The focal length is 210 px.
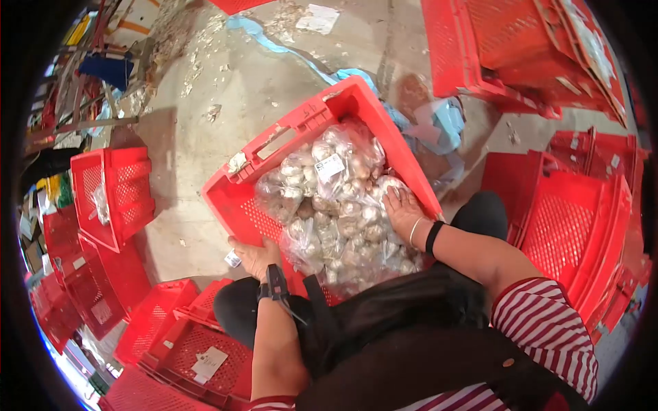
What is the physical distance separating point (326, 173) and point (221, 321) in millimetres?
411

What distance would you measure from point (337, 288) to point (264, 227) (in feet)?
0.960

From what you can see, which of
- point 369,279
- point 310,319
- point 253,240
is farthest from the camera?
point 369,279

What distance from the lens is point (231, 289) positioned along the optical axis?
0.407 m

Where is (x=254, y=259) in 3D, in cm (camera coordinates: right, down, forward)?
(-17.6, 11.2, 41.7)

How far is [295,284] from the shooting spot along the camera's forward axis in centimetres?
53.7

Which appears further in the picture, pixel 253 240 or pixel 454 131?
pixel 454 131

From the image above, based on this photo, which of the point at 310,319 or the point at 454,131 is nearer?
the point at 310,319

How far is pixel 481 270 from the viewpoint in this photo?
272 mm

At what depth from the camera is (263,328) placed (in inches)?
12.27

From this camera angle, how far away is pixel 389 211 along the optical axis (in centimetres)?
50.4

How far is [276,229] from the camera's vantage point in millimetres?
613

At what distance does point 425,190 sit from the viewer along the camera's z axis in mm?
406

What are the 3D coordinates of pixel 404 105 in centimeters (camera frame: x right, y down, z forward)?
(23.1, -34.8, 63.5)

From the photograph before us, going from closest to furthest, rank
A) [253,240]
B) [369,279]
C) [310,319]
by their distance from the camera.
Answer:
[310,319], [253,240], [369,279]

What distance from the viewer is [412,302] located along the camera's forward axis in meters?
0.351

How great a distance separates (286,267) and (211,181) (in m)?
0.300

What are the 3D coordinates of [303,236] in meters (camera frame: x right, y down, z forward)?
(-0.096, 0.083, 0.592)

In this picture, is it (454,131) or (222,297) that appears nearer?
(222,297)

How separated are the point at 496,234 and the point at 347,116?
20.31 inches

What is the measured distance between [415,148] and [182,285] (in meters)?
1.213

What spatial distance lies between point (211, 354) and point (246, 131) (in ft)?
2.518

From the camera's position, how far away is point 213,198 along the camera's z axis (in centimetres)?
44.0
